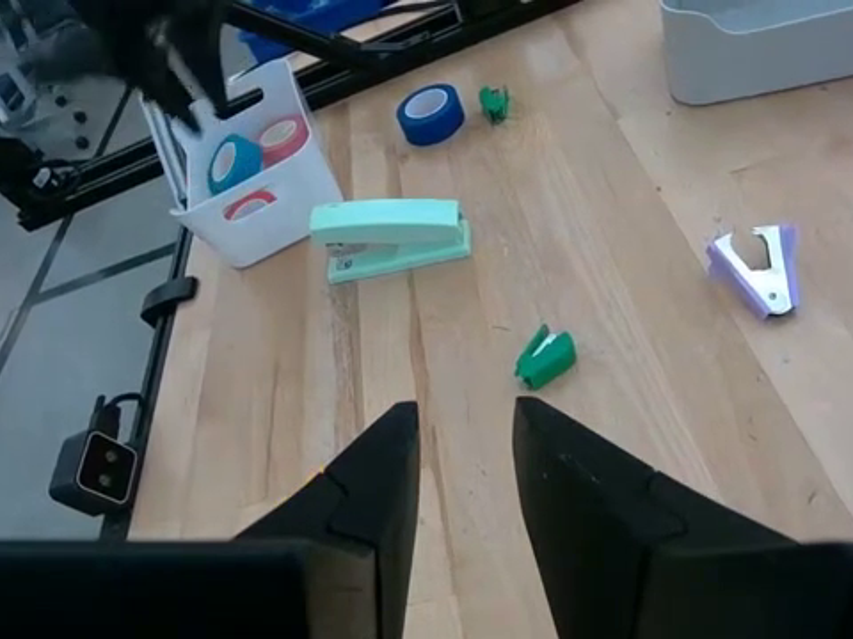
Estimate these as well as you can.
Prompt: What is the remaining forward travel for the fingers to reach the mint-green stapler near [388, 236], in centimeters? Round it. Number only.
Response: 33

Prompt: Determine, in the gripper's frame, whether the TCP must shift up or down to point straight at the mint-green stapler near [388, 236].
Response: down

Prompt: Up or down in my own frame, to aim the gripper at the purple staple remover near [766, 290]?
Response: down

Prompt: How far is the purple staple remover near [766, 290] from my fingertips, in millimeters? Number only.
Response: 286

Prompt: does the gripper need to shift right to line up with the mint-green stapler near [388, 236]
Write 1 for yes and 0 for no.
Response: 0

